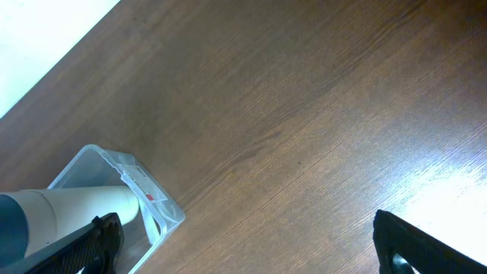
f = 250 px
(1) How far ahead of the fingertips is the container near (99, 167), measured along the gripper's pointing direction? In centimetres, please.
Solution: 28.8
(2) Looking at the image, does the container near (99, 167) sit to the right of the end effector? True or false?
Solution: False
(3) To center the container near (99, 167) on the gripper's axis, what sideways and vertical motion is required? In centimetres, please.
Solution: left by 24.7 and down by 15.4
